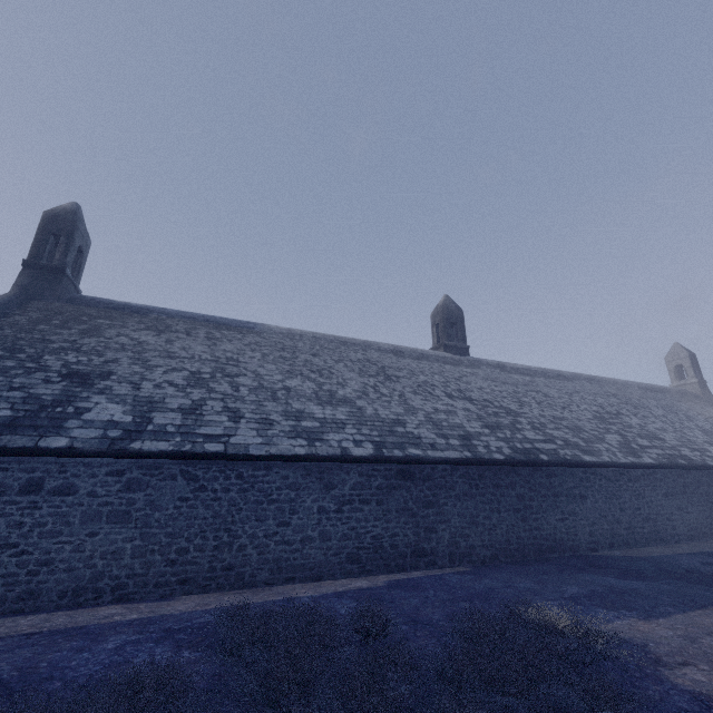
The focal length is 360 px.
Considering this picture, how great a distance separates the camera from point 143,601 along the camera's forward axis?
705 cm

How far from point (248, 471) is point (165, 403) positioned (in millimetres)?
2979

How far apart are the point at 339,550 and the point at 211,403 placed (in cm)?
513

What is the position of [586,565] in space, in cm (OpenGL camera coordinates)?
(650, -590, -1007)

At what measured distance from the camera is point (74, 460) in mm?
7371

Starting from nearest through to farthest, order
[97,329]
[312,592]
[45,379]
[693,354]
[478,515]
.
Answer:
[312,592]
[45,379]
[478,515]
[97,329]
[693,354]

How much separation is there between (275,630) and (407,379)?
11568 millimetres

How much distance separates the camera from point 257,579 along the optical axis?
7.96 m

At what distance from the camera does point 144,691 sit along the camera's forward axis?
3.52 m

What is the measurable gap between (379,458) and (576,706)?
6602 millimetres

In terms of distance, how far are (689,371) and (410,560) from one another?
32.0 m

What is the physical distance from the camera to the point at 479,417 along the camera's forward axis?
1369 cm

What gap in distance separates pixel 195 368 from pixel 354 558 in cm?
733

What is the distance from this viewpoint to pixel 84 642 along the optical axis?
208 inches

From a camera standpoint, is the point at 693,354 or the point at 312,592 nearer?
the point at 312,592

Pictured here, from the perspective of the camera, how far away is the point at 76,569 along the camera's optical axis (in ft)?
22.5

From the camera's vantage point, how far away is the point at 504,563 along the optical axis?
33.9 feet

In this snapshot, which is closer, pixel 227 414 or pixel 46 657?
pixel 46 657

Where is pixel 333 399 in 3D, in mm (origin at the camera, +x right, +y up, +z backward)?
(-764, -1434, -11922)

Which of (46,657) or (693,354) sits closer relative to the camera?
(46,657)

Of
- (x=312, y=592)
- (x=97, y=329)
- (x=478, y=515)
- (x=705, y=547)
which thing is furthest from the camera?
(x=705, y=547)

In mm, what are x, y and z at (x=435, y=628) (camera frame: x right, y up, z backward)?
(1271, -4408, -5770)

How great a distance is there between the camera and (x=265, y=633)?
483cm
